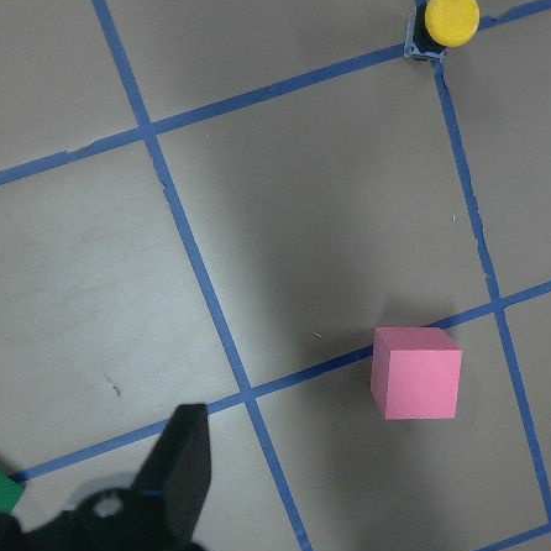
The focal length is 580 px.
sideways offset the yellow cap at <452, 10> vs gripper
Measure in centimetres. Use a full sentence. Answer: The horizontal offset in the image from the tool tip to the yellow cap at <452, 10> is 6 cm right.
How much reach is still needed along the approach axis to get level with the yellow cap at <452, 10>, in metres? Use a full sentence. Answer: The forward offset of the yellow cap at <452, 10> from the gripper's fingertips along the gripper's axis is 0.27 m.
